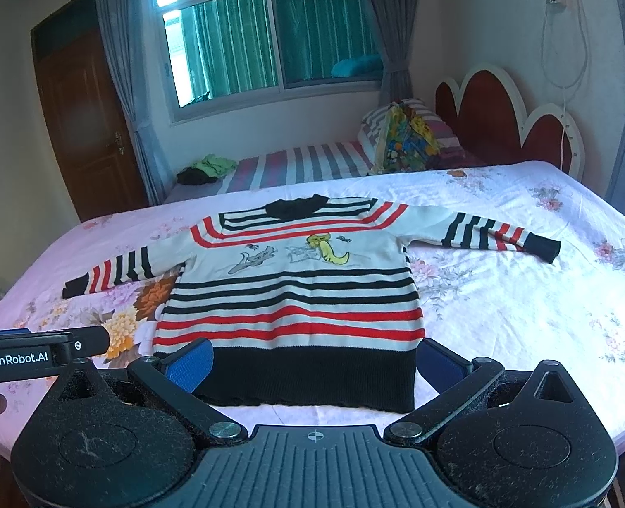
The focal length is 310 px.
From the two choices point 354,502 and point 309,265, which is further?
point 309,265

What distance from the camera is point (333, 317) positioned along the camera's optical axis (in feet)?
1.423

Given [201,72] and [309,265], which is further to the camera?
[201,72]

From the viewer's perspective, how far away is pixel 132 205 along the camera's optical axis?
7.181 ft

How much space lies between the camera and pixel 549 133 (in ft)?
3.079

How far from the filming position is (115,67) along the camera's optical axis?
148.5 centimetres

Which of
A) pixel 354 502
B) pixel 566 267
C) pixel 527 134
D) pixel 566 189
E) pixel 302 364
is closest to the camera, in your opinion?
pixel 354 502

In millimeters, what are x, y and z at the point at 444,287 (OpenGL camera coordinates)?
(210, -53, -456)

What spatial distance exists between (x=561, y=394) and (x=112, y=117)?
8.503 feet

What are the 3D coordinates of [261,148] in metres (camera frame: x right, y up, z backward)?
(-0.362, 0.752, -2.089)

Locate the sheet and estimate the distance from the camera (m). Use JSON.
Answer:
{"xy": [522, 311], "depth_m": 0.383}

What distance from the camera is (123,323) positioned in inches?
18.46

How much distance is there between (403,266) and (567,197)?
557 millimetres

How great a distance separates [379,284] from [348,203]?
29.9 cm

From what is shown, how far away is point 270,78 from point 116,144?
4.188ft

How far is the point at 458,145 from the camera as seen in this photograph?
4.797 ft

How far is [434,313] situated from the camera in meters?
0.415

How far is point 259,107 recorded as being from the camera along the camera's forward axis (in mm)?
1949
